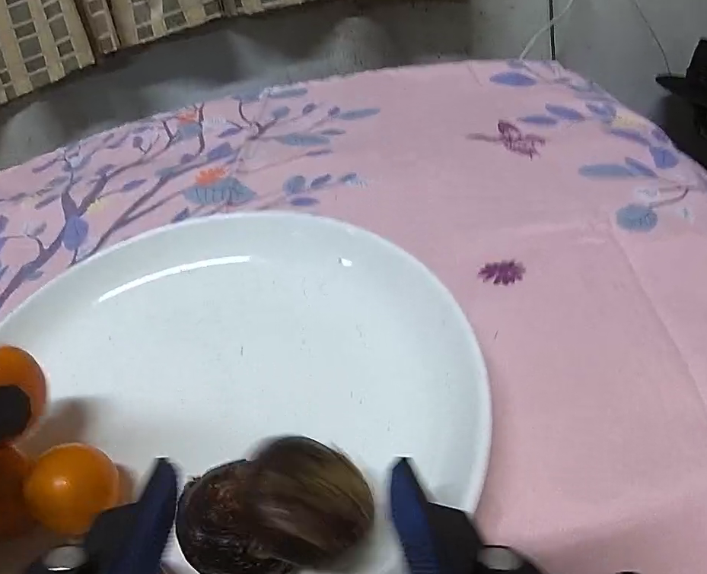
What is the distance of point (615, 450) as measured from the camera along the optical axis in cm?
15.5

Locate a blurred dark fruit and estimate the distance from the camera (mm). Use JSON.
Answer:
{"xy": [275, 521], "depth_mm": 114}

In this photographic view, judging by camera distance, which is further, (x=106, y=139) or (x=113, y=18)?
(x=113, y=18)

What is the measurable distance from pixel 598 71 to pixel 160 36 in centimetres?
96.5

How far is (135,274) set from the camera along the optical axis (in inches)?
10.11

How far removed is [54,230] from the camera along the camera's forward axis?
1.188 ft

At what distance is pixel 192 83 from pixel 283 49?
0.718ft

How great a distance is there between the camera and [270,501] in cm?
11.7

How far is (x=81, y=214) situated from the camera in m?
0.374

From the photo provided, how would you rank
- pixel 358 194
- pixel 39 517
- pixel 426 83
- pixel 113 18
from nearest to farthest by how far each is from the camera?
pixel 39 517 → pixel 358 194 → pixel 426 83 → pixel 113 18

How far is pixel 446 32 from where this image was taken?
0.910 m

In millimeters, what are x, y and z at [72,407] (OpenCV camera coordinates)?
(-140, 58, 198)

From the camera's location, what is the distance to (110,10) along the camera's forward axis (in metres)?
0.721

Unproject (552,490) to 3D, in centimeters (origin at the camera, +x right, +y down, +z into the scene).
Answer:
(7.5, 7.0, 14.8)

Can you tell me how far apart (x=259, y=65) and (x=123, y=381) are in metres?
0.914

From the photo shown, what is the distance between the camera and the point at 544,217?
280mm

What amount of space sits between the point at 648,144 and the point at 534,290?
0.800 ft

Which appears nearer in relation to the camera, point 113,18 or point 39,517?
point 39,517
